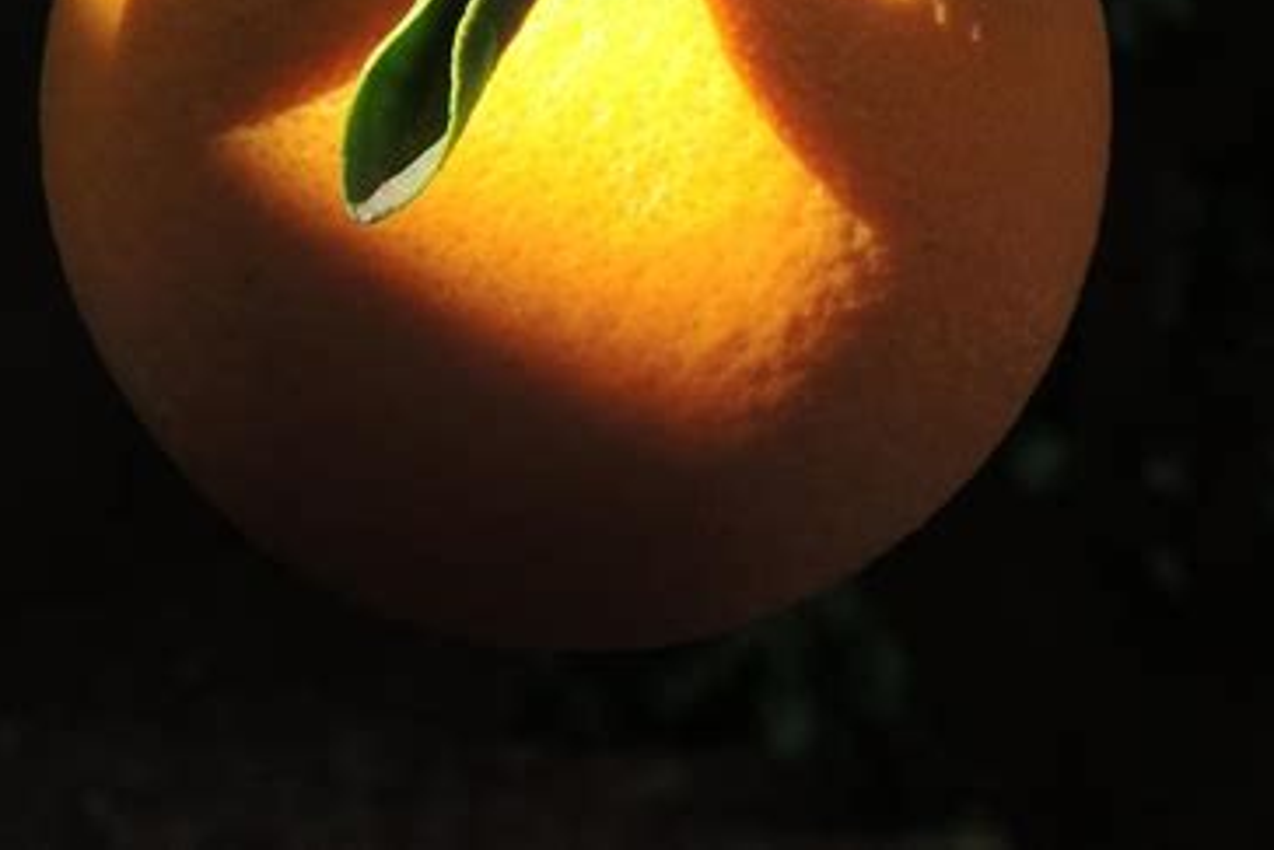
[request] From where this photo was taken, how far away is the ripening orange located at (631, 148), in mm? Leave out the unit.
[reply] 342
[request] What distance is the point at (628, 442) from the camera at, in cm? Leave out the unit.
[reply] 35.1
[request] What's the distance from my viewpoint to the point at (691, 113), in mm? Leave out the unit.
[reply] 343
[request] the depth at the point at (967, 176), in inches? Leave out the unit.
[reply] 13.9
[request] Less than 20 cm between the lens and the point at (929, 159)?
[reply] no
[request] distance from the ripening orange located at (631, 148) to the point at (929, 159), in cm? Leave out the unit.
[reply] 2.5
